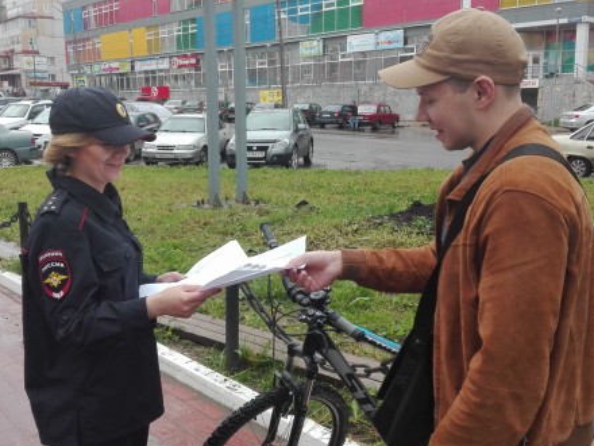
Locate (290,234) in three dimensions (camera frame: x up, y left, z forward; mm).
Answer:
(-142, 74, 8031)

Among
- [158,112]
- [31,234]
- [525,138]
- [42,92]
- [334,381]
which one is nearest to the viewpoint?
[525,138]

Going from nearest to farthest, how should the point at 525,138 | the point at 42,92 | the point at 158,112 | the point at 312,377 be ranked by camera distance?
the point at 525,138 < the point at 312,377 < the point at 158,112 < the point at 42,92

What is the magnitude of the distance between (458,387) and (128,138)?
4.37 feet

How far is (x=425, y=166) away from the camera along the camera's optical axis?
17.5 m

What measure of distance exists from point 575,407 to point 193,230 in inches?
296

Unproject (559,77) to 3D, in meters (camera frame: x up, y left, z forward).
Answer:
(8.45, -15.30, 38.06)

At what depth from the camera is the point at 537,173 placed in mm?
1474

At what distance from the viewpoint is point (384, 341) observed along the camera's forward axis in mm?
2577

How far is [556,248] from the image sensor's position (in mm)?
1435

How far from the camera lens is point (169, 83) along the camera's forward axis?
6394 cm

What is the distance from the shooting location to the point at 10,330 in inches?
225

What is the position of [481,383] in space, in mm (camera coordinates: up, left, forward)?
(-365, -420, 1481)

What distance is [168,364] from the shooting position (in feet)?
15.5

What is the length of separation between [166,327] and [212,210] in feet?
16.6

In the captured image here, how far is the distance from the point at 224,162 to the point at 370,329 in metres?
15.9

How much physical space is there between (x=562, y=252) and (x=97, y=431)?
1576 mm

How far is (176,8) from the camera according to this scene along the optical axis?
199 feet

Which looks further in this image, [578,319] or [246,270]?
[246,270]

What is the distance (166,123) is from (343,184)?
915 cm

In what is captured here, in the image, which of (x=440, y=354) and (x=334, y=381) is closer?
(x=440, y=354)

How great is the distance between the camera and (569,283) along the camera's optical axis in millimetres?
1516

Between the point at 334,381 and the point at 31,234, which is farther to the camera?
the point at 334,381
